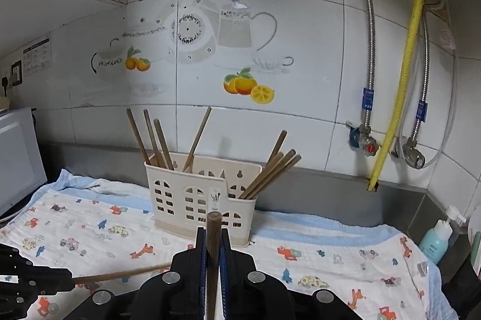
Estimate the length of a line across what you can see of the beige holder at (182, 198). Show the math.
Actual size ≈ 18.8 cm
Opposite edges: (149, 190), (254, 206)
Size in pixels = √((254 − 149)² + (206 − 190)²) = 106 px
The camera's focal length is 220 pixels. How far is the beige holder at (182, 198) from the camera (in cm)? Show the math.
Depth = focal length × actual size / size in pixels = 220 × 18.8 / 106 = 39.0 cm
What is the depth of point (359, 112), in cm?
36.2
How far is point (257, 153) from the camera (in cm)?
46.1
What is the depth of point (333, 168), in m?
0.430
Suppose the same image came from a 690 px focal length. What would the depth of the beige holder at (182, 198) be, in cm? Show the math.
Depth = focal length × actual size / size in pixels = 690 × 18.8 / 106 = 122.4 cm
